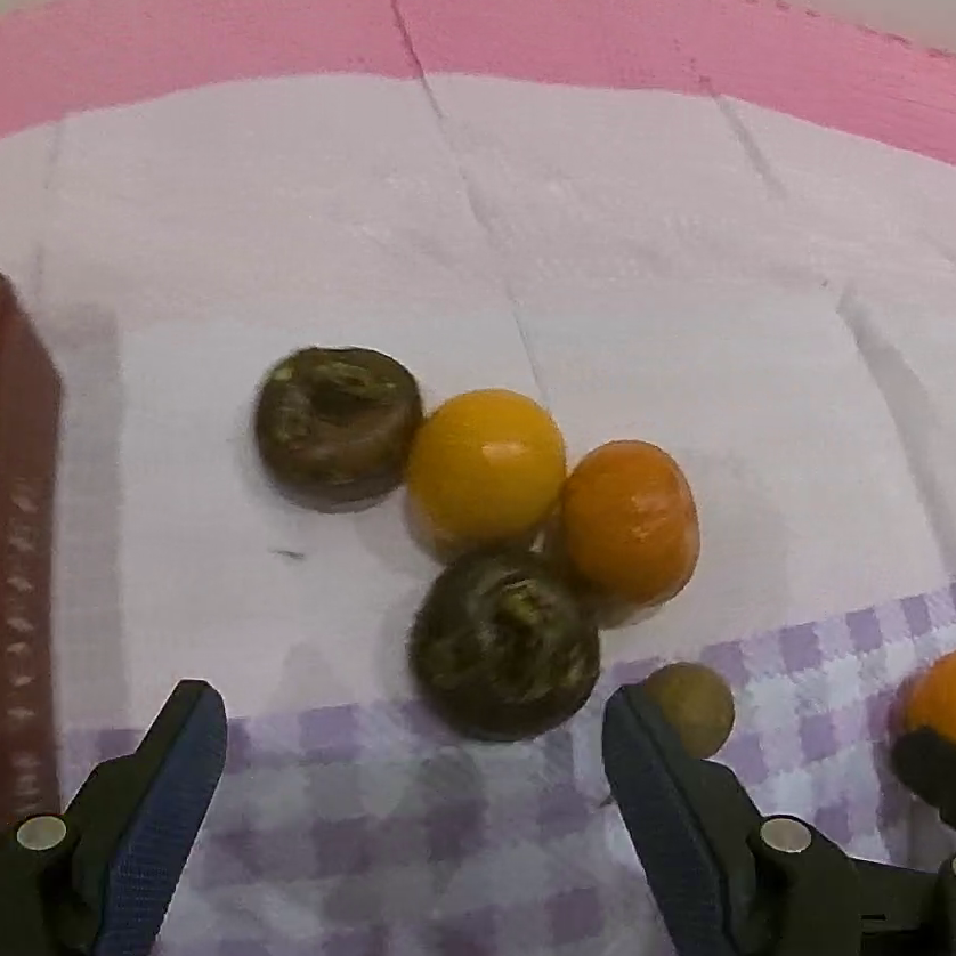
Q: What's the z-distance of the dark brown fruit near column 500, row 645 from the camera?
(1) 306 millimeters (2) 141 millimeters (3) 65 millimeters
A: 2
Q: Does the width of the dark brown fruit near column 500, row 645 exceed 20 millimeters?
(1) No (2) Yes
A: 2
